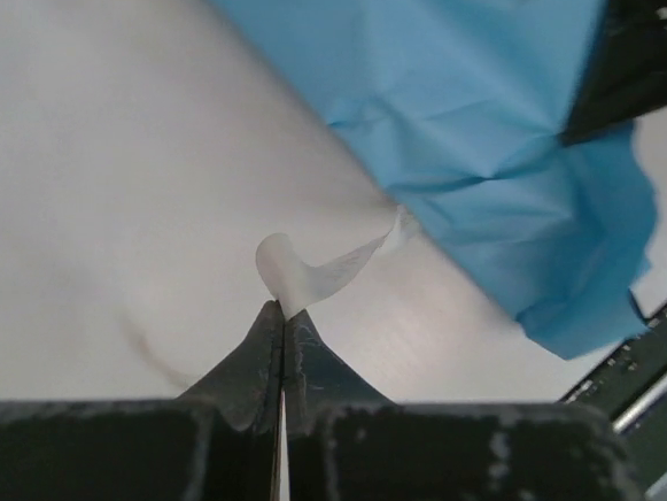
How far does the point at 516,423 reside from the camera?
0.033 meters

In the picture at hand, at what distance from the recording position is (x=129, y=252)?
0.353 metres

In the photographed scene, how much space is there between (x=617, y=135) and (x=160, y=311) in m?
0.361

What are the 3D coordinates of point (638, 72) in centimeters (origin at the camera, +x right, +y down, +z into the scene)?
(20.4, -11.9, 34.9)

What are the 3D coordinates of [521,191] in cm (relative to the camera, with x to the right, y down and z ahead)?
(13.9, -4.4, 38.0)

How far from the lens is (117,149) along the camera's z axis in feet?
1.127

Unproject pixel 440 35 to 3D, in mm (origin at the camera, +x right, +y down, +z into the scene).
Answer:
(69, -140, 328)

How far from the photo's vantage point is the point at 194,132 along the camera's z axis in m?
0.354

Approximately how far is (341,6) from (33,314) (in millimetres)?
303

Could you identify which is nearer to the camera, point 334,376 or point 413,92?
point 334,376

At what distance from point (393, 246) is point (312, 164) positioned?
9.0 centimetres

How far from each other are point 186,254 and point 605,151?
322mm

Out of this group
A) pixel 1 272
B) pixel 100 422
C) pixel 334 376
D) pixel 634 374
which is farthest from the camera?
pixel 634 374

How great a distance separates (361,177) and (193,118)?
13.3cm

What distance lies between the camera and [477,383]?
42.4cm

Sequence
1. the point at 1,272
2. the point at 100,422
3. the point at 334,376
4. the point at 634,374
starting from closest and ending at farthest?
the point at 100,422, the point at 334,376, the point at 1,272, the point at 634,374

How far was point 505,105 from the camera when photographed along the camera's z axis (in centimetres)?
36.2

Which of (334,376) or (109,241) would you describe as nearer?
(334,376)

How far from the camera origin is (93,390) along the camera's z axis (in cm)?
35.9

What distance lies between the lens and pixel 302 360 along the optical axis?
0.096 m

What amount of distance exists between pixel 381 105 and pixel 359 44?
0.141ft

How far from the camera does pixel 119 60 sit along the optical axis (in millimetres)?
337
